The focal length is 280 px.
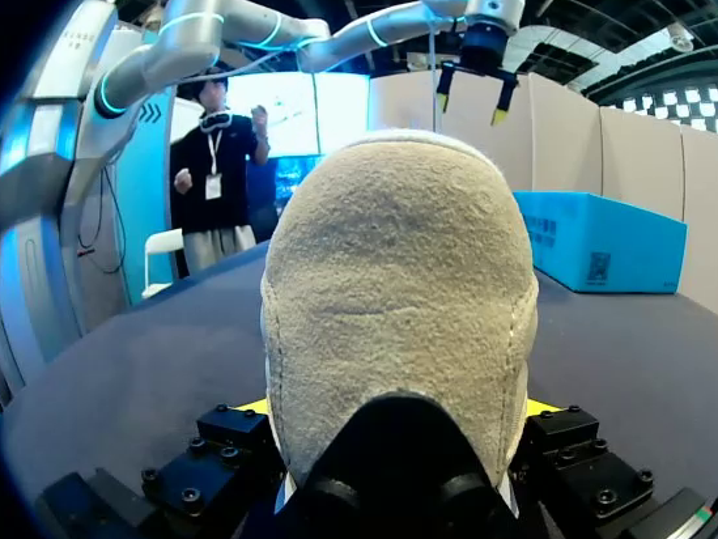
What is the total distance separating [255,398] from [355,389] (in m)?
0.13

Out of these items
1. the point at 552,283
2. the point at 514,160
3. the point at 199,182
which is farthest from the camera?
the point at 514,160

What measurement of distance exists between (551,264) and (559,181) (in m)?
1.65

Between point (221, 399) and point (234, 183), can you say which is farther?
point (234, 183)

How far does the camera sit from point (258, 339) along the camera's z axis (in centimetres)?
22.5

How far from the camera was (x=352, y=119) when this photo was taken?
1.74 meters

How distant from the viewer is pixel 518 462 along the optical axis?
63 mm

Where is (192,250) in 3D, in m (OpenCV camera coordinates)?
(-0.837, -0.111, 1.201)

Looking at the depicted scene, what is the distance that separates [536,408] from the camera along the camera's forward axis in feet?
0.25

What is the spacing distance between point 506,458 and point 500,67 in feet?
1.70

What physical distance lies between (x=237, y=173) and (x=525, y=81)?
6.218 feet

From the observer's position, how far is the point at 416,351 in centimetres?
5.2

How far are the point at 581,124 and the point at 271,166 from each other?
2.47 m

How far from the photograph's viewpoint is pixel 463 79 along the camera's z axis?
1515mm

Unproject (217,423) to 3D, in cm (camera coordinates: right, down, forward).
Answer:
(-4.7, 4.6, 6.9)

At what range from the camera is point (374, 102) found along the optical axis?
71.51 inches

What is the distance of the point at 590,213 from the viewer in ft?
0.86

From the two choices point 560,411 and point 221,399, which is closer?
point 560,411

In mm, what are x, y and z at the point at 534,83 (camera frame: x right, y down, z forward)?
(1114, -1334, 1279)

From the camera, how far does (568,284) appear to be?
1.024 ft

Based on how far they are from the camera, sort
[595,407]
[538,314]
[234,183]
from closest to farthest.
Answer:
1. [595,407]
2. [538,314]
3. [234,183]

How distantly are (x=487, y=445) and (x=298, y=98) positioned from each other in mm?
2041

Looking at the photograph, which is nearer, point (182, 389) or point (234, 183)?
point (182, 389)
